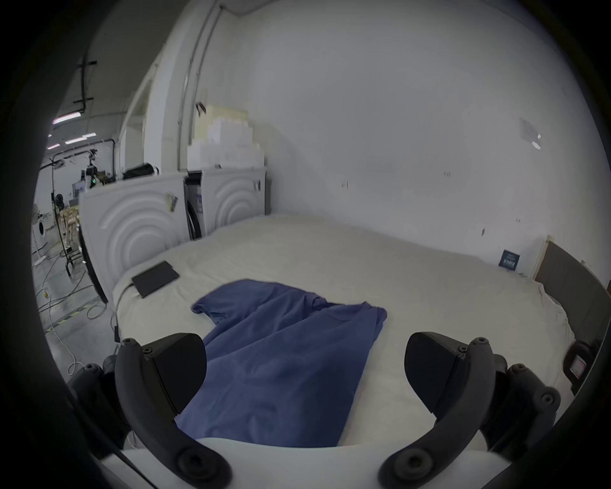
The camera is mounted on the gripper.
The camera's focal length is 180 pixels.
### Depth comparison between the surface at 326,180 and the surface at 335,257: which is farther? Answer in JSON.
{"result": "surface at 326,180"}

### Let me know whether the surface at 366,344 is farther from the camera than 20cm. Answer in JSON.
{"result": true}

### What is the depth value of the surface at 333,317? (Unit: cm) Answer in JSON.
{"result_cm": 38.2}

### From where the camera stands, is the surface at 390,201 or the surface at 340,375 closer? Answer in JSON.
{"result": "surface at 340,375"}

